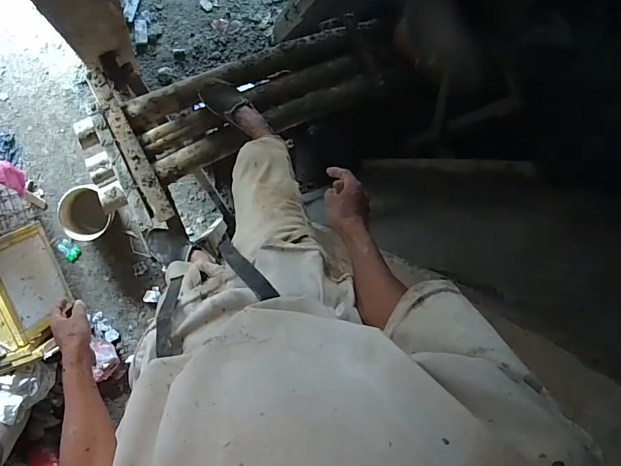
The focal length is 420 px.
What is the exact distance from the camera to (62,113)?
234.7 centimetres

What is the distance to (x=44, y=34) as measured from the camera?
2246mm

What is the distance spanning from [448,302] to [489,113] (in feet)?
6.87

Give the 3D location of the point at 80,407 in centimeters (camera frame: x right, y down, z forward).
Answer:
(-26.6, 21.5, 42.1)

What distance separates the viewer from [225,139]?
1.25m

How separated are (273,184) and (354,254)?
0.823 ft

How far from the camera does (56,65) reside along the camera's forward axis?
2323 mm

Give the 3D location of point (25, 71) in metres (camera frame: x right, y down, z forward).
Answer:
(-1.855, -1.161, 2.232)

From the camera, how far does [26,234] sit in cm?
218.7

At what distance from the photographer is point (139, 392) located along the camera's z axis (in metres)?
0.35

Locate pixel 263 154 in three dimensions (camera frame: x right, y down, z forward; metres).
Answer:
(-0.090, -0.158, 0.837)

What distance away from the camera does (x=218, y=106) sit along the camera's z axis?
1.21 metres

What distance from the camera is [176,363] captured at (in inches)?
15.83

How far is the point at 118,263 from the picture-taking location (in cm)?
256.4

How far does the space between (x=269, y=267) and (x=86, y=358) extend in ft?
0.94
